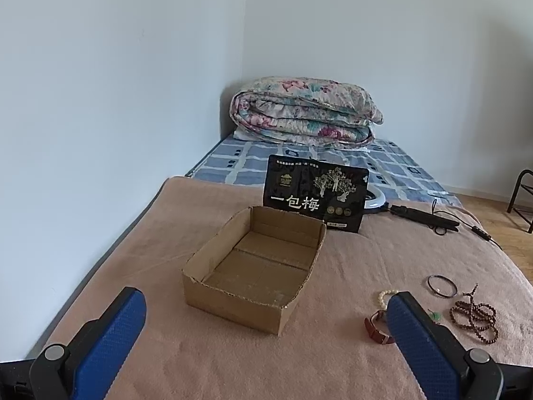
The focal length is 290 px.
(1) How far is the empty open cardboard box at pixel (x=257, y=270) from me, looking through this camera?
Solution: 51.2 cm
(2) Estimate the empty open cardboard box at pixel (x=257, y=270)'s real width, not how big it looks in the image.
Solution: 18.5 cm
